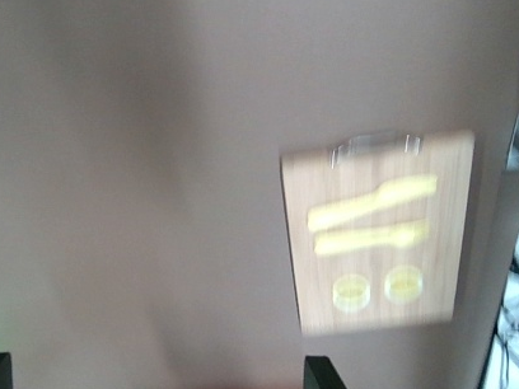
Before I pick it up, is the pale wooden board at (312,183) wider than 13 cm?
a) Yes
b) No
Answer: a)
